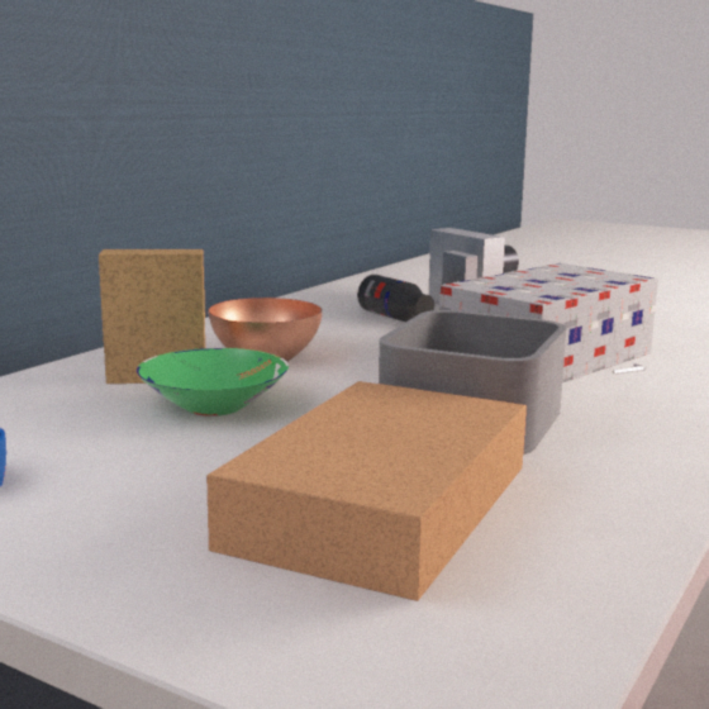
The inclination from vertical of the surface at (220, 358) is 44 deg.
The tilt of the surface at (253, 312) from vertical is 17 deg.
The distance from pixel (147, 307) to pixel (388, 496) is 42.5 cm.
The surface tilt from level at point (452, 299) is 90 deg.
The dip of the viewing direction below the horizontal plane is 15 deg.
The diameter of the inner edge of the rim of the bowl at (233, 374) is 12.6 cm.
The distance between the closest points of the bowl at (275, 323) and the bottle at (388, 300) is 15.9 cm.
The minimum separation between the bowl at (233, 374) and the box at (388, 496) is 8.2 cm.
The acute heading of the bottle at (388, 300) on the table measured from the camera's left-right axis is 53 deg.
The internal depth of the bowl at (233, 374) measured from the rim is 2.9 cm.
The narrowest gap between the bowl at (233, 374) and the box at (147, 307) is 1.1 cm.
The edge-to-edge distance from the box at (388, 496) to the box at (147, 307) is 20.8 cm.
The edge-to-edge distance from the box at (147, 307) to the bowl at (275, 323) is 2.1 cm.
